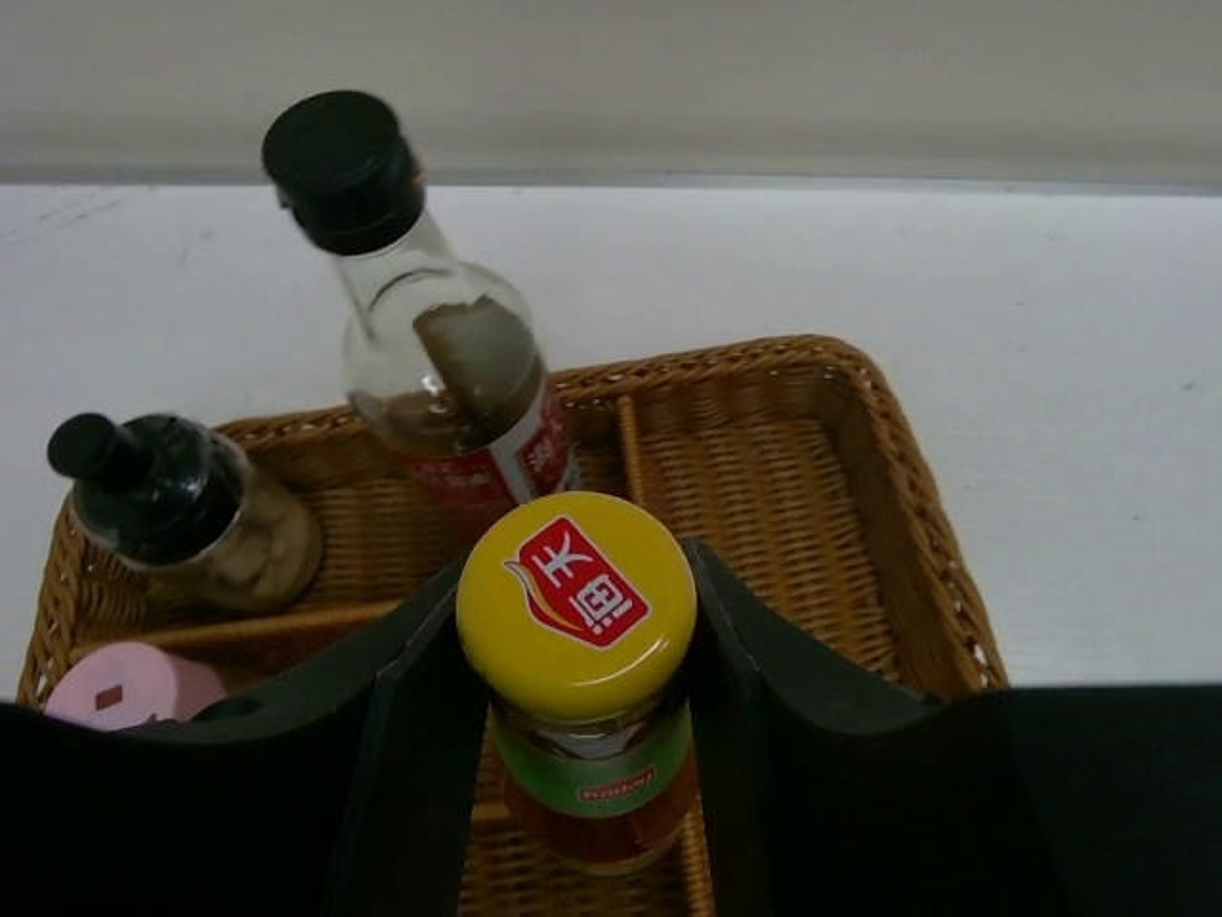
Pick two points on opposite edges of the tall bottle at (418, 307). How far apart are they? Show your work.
Real size ~ 4.9 cm
Opposite edges: (346, 334), (500, 277)
Size in the image = sqrt((500 - 346)**2 + (334 - 277)**2) = 164 px
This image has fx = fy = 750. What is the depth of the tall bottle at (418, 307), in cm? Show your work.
Depth = focal length * real size / size in the image = 750 * 4.9 / 164 = 22.4 cm
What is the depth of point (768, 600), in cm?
36.0
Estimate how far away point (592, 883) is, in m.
0.313
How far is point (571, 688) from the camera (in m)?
0.098
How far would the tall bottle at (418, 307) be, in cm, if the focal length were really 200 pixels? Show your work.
Depth = focal length * real size / size in the image = 200 * 4.9 / 164 = 6.0 cm
